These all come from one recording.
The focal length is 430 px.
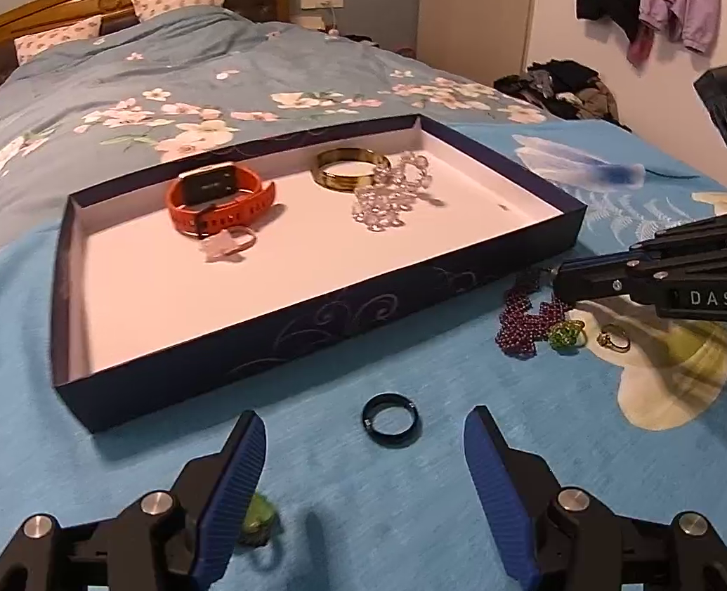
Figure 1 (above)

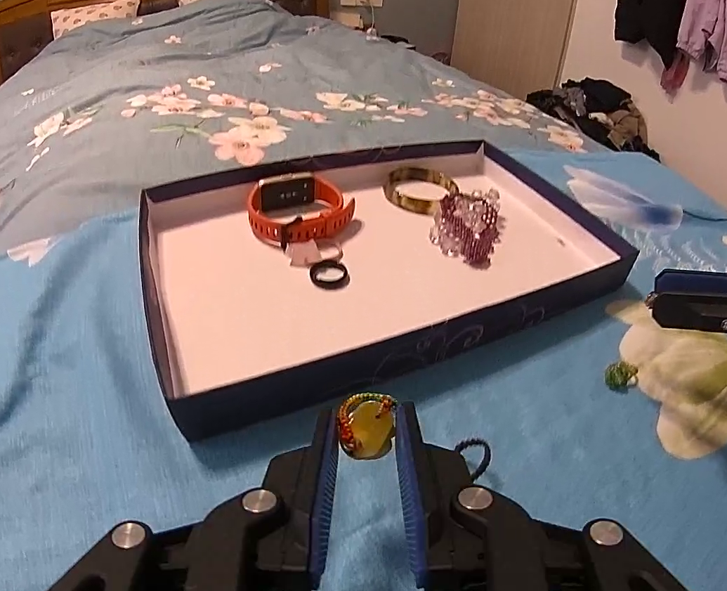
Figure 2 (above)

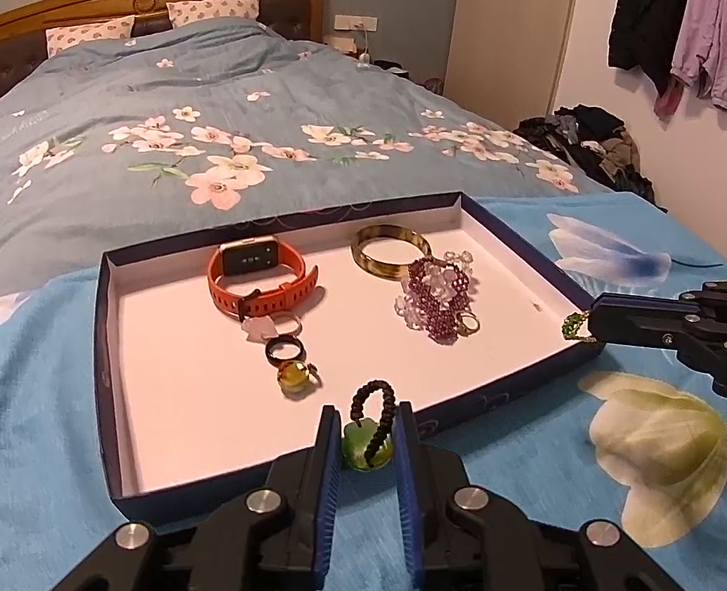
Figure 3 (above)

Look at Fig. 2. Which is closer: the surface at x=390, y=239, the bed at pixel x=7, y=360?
the bed at pixel x=7, y=360
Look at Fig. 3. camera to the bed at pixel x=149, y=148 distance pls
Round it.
57 cm
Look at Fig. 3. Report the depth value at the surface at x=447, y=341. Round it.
27 cm
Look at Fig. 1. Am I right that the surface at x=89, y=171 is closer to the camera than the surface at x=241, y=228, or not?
nope
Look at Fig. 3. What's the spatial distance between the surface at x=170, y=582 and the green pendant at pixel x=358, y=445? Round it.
7 cm
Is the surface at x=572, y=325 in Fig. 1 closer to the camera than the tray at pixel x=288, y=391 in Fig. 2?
nope
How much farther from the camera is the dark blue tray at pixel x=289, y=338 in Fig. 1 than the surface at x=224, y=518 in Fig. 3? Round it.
10 cm
